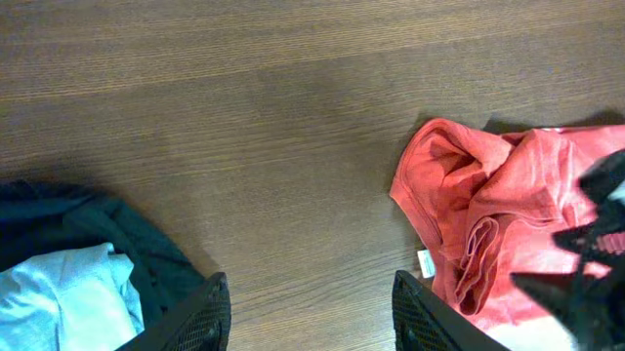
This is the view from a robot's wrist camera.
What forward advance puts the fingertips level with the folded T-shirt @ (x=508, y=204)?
23.9 cm.
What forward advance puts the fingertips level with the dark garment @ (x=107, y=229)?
15.4 cm.
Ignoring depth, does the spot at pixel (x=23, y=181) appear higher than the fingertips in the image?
Yes.
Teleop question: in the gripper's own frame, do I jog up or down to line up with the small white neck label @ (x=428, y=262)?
Down.
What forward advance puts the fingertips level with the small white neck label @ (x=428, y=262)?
22.4 cm.
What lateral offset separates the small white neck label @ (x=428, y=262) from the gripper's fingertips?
13.7 cm right.
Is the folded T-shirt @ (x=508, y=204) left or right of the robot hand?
Right.
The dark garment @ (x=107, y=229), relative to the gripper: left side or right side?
Left.
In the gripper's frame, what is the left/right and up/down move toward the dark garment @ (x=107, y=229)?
17.9 cm left / 9.0 cm down.
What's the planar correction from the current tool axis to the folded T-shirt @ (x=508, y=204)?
22.2 cm right / 11.5 cm down.
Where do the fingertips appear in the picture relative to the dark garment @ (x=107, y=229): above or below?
Below.
